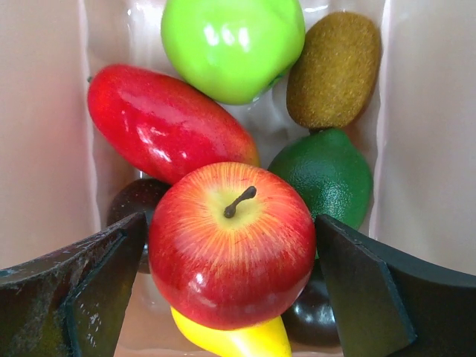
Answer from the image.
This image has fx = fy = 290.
### What's the distance between the gripper's fingertips and the food at [230, 47]?
approx. 8.9 centimeters

### Determine whether the gripper is lined up with the golden rough fruit at [332, 77] to a tolerance of 4 centimeters.
no

### What distance separates the red fruit at [161, 123] from the camera?
approx. 16.3 centimeters

### aim check on the red fruit at [161, 123], tolerance 2 centimeters
no

